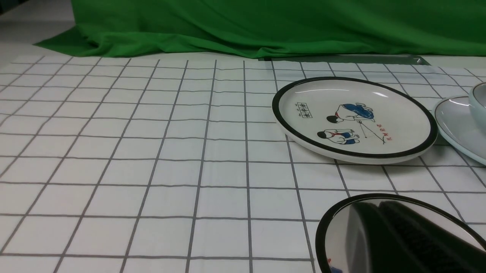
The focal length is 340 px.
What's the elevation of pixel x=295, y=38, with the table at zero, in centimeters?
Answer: 2.4 centimeters
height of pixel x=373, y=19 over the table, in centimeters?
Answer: 5.9 centimeters
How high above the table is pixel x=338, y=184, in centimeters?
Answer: 0.0 centimeters
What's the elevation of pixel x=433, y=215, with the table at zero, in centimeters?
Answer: 5.1 centimeters
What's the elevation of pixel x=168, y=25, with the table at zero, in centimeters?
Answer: 4.0 centimeters
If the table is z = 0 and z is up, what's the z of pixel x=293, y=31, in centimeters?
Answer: 3.7 centimeters
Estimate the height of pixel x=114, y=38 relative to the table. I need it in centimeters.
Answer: 2.7 centimeters
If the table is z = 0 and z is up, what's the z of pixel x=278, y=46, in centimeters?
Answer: 1.6 centimeters
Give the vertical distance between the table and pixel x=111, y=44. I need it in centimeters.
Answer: 1.9 centimeters
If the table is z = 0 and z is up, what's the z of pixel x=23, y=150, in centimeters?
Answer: 0.0 centimeters
